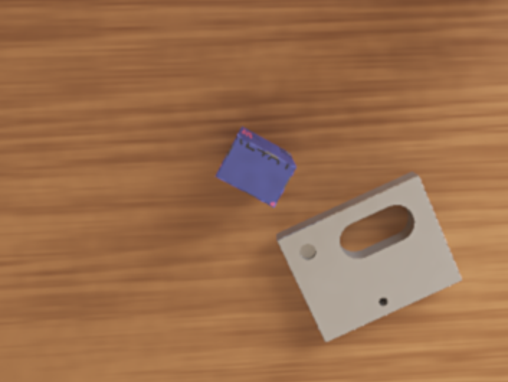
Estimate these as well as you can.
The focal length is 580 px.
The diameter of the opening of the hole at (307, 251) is 0.010 metres.
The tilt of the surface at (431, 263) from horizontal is 0 degrees.
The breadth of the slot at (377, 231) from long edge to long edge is 0.023 metres.
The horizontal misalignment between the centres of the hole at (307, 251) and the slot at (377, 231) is 0.044 metres.
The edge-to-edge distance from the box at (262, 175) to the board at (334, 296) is 0.028 metres.
